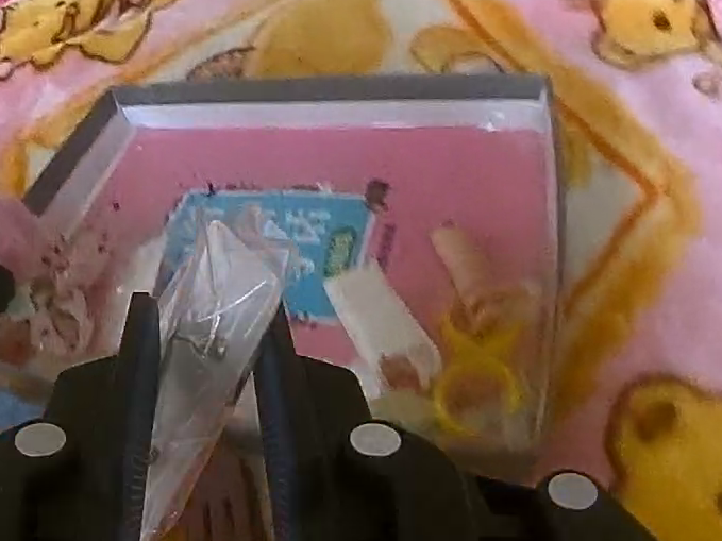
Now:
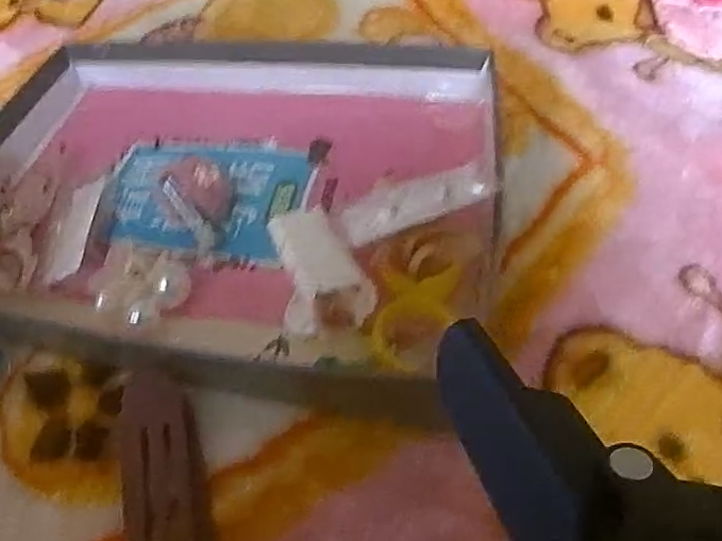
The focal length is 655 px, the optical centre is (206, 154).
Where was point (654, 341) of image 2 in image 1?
[719, 389]
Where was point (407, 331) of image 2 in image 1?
[469, 391]
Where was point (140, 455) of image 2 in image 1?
[203, 528]
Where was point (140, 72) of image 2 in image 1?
[190, 113]
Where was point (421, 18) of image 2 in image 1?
[474, 37]
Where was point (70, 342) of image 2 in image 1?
hidden
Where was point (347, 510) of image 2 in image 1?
out of view
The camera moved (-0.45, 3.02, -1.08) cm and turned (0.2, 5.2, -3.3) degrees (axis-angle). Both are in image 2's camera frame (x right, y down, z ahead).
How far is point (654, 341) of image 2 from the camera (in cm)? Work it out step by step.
In image 1: (719, 389)
Lens distortion: too large to triangulate
Depth by eye ~ 22.9 cm
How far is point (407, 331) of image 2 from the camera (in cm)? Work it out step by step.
In image 1: (469, 391)
Lens distortion: too large to triangulate
Depth by eye ~ 26.3 cm
